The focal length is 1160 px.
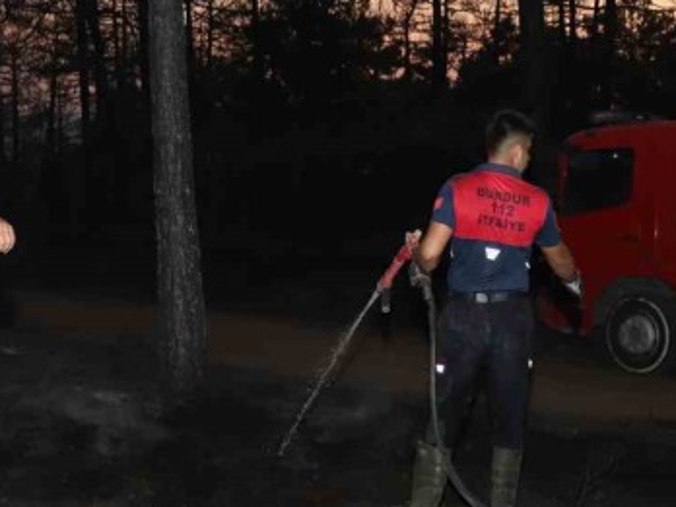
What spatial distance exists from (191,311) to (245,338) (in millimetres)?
6544

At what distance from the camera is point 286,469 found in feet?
25.1

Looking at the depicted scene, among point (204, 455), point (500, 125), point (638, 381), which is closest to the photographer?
point (500, 125)

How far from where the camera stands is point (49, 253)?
28.9 metres

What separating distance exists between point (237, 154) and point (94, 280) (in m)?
10.2

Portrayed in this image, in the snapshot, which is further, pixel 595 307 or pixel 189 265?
pixel 595 307

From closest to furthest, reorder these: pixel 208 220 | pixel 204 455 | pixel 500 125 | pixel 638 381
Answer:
1. pixel 500 125
2. pixel 204 455
3. pixel 638 381
4. pixel 208 220

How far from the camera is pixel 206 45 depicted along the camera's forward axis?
4032 cm

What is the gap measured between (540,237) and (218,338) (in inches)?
377

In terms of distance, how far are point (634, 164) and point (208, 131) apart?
75.5 feet

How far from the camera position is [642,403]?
11.0 meters

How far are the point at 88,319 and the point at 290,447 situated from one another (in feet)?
33.6

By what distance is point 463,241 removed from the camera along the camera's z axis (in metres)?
6.31

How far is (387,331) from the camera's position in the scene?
15.1 m

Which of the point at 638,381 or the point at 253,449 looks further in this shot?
the point at 638,381

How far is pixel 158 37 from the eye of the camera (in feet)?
28.4

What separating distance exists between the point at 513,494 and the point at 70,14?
35.4m

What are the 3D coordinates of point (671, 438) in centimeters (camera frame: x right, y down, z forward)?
(257, 143, 902)

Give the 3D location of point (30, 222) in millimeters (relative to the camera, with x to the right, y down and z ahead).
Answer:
(-9678, -976, 36008)

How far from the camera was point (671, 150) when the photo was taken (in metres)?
11.7

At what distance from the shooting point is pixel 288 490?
7.24m

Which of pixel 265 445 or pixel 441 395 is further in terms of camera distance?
pixel 265 445

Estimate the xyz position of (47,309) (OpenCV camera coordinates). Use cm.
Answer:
(-476, 92, 1877)
